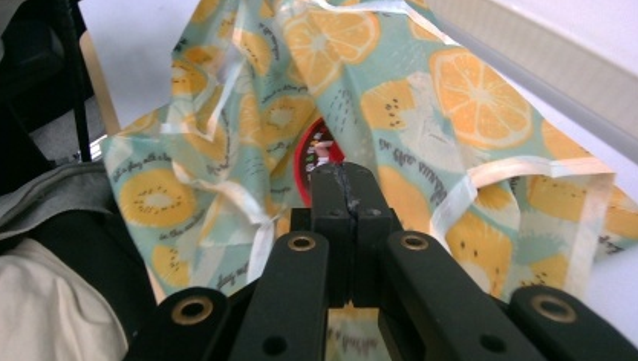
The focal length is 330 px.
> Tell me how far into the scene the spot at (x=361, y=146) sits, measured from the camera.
I'd say 5.1 inches.
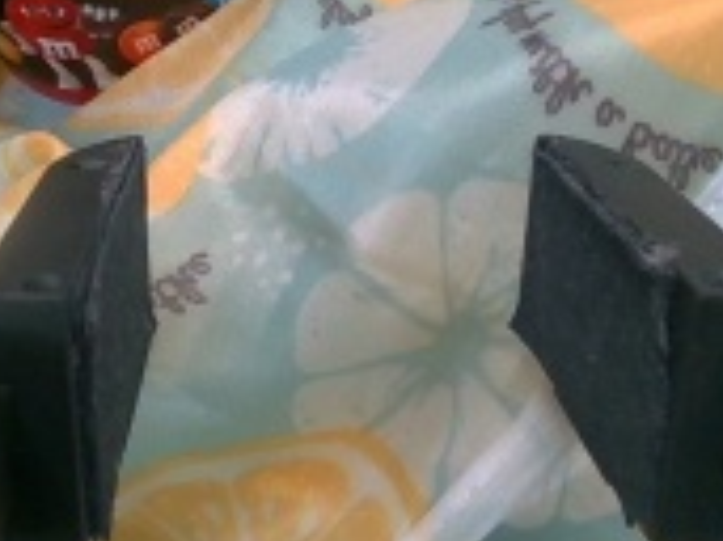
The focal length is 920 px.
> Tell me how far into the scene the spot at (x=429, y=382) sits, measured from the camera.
I'd say 4.6 inches.
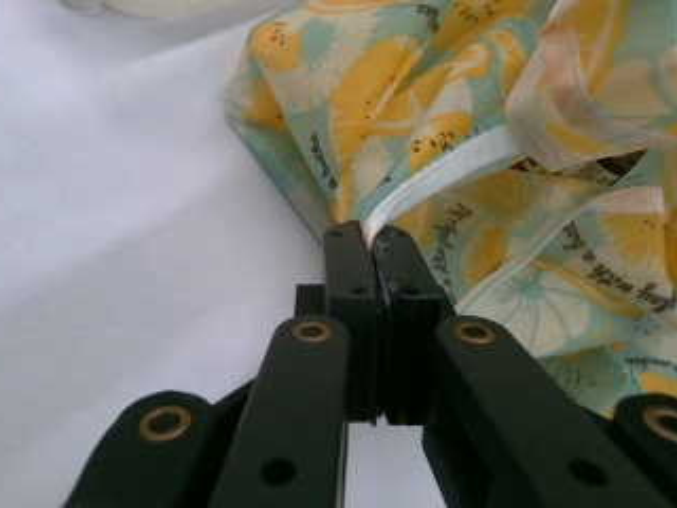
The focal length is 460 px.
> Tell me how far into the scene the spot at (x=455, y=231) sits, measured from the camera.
I'd say 6.3 inches.
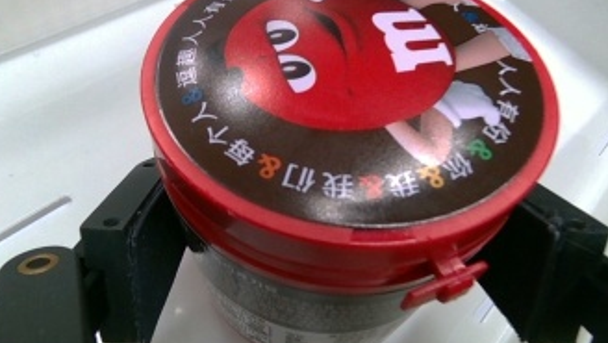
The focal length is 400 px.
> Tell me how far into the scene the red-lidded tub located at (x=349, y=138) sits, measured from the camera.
I'd say 2.4 inches.
